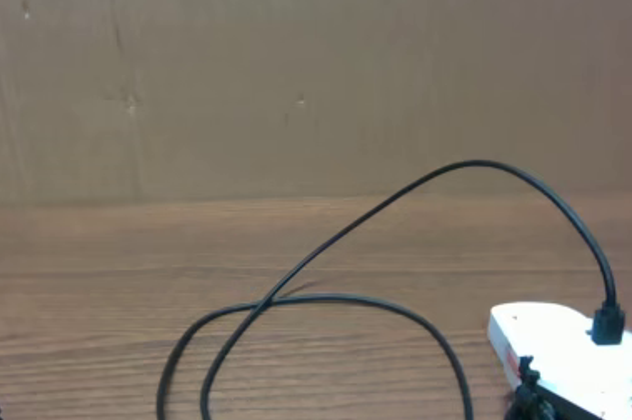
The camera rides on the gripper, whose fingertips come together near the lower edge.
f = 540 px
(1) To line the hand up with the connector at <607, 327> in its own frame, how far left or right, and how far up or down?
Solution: 7.5 in to the right; 4.0 in down
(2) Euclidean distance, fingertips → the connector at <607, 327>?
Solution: 10.6 in
